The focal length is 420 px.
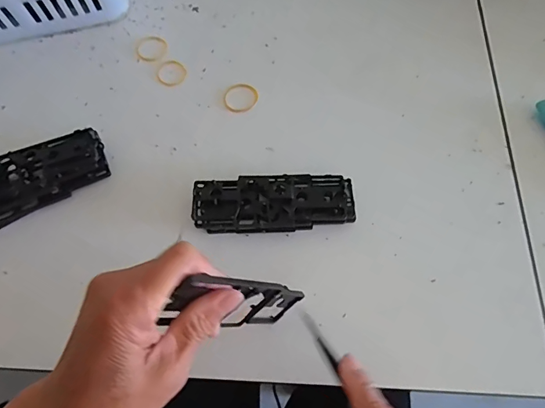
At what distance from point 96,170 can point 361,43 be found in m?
0.28

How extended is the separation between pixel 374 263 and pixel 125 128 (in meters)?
0.25

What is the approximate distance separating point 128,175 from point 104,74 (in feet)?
0.39

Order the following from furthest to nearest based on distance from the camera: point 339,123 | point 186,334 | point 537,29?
1. point 537,29
2. point 339,123
3. point 186,334

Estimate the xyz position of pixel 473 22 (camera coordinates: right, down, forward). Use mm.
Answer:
(205, -185, 429)

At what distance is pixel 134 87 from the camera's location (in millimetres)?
405

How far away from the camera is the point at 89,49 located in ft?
1.38

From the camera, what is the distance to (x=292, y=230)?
1.087 ft

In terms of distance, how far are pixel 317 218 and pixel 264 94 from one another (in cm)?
14.0

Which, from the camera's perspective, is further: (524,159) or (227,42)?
(227,42)

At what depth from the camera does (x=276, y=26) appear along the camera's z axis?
43.3cm

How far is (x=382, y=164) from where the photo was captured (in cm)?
36.9

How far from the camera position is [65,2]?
0.40 meters

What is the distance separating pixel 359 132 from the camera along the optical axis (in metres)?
0.38

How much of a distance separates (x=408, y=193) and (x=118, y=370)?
0.26 meters

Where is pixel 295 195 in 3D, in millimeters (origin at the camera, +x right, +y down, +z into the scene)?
(19, -7, 336)

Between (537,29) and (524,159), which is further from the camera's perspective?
(537,29)

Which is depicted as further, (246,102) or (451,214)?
(246,102)

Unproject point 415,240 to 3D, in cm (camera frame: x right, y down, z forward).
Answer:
(11.4, 2.9, 33.6)

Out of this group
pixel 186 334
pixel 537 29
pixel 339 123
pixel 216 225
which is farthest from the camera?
pixel 537 29

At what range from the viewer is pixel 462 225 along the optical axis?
34.2 cm

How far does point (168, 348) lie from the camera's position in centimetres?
21.3

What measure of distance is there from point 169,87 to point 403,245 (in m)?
0.26
